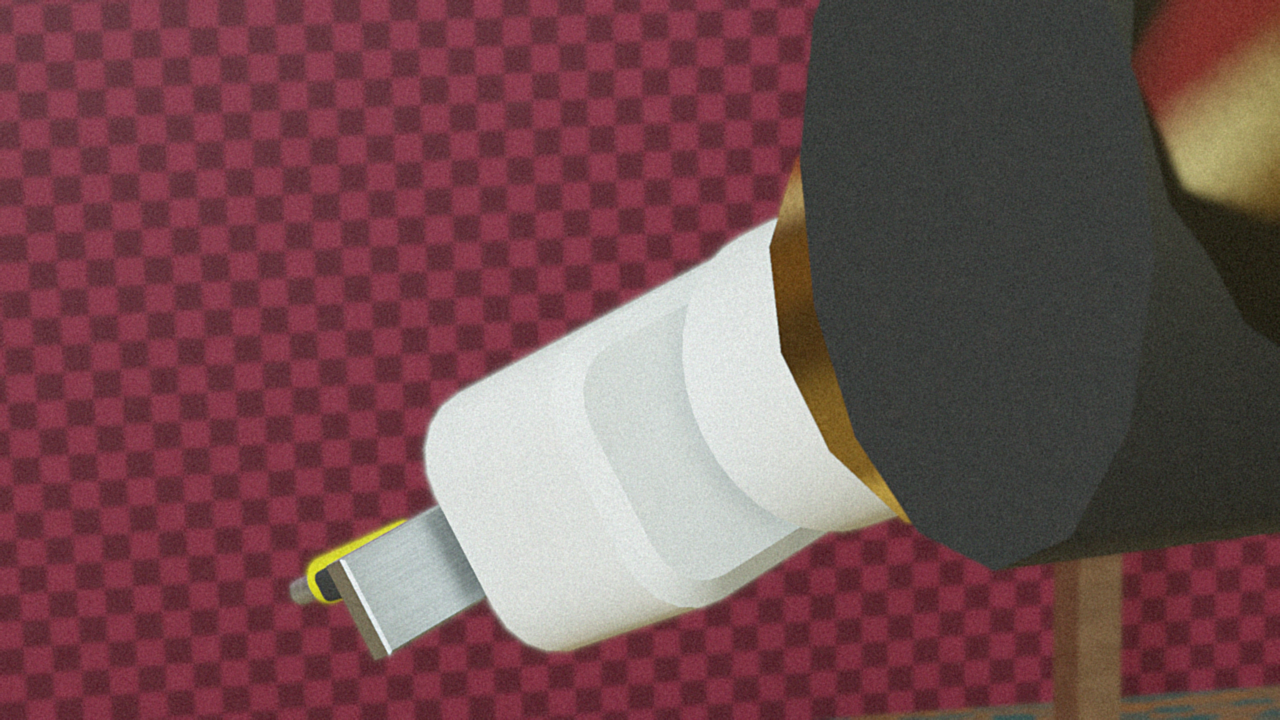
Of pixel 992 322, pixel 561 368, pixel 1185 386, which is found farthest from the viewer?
pixel 561 368

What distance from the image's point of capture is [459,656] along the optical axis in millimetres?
4060

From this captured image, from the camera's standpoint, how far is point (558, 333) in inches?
157.37

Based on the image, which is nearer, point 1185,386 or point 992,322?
point 1185,386

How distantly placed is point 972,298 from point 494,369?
142.52 inches

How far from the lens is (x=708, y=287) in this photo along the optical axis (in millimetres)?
472

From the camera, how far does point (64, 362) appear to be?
3.892 meters

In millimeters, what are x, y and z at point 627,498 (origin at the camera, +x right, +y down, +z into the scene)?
(-2, 22, 462)

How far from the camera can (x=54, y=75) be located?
382.0 centimetres

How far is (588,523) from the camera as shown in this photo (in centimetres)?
46.6

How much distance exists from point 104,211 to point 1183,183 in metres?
3.616

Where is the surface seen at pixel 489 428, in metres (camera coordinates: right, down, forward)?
(-0.024, 0.011, 0.478)

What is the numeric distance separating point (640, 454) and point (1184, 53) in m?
0.164

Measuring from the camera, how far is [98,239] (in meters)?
3.869

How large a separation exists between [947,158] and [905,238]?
1.7cm

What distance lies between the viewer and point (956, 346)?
15.15 inches

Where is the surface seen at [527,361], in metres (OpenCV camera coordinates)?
(-0.018, 0.000, 0.481)

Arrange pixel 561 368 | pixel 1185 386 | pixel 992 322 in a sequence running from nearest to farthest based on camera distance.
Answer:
pixel 1185 386 → pixel 992 322 → pixel 561 368

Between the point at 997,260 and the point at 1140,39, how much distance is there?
1.78 inches

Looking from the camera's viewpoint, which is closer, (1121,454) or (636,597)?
(1121,454)

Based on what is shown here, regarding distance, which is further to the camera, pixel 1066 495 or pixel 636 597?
pixel 636 597

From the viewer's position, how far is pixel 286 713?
13.234ft

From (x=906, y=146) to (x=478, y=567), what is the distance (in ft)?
0.437
